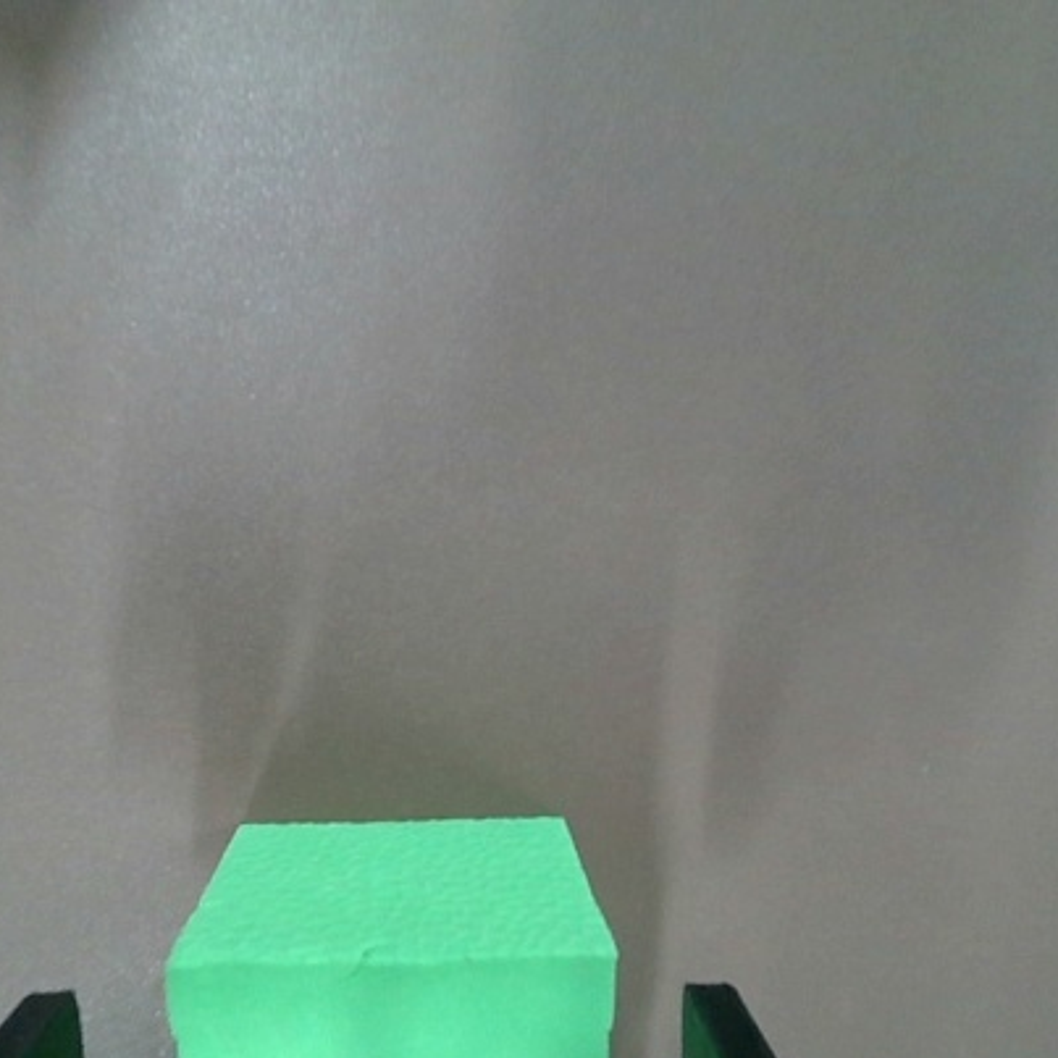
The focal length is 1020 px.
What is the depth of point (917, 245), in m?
0.18
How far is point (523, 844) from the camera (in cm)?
17.5
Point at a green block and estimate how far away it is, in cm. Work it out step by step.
Position in the image: (387, 991)
Endpoints: (177, 1039), (607, 1039)
Size in pixels = 607 − 177 = 430 px
Physical size ≈ 5.6 cm
Depth = focal length × physical size ÷ size in pixels = 1020 × 5.6 ÷ 430 = 13.3 cm
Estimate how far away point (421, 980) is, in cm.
13.1
